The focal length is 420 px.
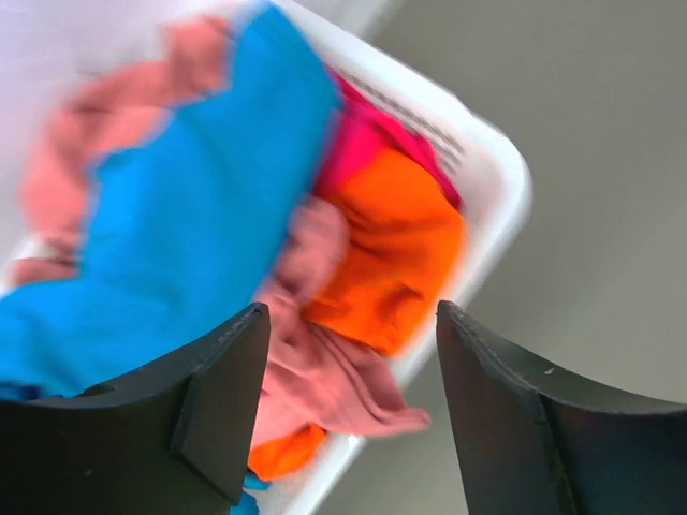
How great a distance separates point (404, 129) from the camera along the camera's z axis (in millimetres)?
250

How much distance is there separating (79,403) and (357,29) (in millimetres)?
383

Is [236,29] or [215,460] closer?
[215,460]

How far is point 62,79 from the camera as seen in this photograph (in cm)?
26.0

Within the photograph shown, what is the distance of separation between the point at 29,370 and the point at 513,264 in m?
0.323

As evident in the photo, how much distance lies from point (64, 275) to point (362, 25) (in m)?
0.306

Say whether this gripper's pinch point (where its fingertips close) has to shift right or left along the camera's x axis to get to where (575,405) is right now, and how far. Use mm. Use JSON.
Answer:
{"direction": "right", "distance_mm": 35}

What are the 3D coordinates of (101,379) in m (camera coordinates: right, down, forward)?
(-0.127, 0.062, 0.214)

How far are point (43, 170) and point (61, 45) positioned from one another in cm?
7.5

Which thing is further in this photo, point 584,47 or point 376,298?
point 584,47

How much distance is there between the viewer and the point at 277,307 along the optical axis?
21.5cm

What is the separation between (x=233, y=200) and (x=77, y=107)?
136mm

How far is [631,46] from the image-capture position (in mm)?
323

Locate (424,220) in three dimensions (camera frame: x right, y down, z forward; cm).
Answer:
(4.3, -2.2, 23.9)

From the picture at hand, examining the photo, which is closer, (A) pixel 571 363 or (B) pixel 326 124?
(B) pixel 326 124

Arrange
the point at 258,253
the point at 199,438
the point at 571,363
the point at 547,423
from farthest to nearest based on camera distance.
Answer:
the point at 571,363 → the point at 258,253 → the point at 199,438 → the point at 547,423

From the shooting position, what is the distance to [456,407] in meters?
0.122

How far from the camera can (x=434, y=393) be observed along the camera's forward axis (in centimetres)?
33.6

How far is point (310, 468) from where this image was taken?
0.825 feet

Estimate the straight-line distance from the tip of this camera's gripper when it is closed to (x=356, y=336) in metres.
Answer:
0.096

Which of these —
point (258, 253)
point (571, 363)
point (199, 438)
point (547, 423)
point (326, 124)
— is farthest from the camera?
point (571, 363)

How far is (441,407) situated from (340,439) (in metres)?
0.123

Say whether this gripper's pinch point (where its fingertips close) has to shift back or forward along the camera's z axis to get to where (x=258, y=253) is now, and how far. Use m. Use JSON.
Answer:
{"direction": "forward", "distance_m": 0.062}

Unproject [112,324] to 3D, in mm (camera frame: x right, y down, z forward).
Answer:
(-119, 33, 208)

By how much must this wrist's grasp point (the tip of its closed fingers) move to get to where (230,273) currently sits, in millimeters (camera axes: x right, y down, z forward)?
(-59, -12, 56)

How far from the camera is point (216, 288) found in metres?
0.204

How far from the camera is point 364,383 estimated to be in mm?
235
